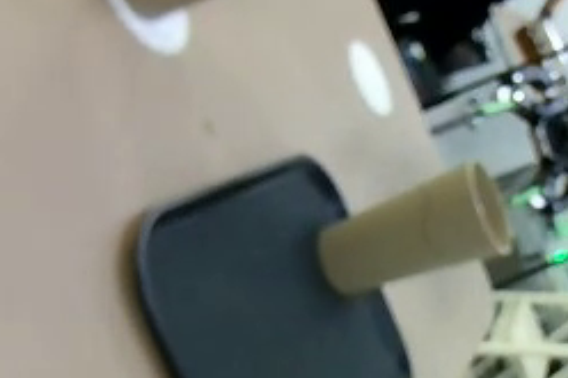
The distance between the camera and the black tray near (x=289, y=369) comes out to 64.6 cm.
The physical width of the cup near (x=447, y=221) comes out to 6.7 cm.
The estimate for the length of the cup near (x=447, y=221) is 17.3 cm.
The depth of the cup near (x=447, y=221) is 69.8 cm.
